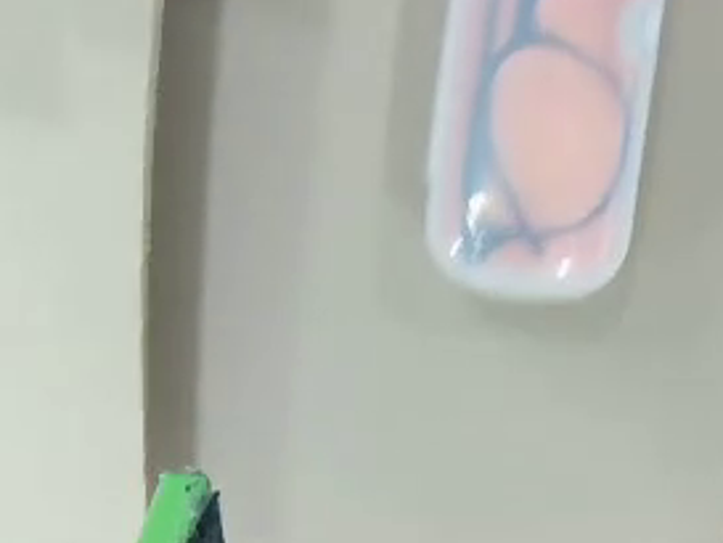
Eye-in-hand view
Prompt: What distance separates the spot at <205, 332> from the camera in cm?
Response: 31.8

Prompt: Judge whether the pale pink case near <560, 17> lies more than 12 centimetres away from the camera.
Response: yes

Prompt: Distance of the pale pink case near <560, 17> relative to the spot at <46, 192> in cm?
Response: 16.0

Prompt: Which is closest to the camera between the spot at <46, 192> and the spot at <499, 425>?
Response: spot at <46, 192>

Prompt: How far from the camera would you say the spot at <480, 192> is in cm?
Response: 29.5

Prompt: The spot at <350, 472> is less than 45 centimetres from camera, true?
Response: yes

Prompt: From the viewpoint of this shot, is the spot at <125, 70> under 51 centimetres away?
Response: yes

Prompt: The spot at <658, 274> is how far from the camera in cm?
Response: 29.4

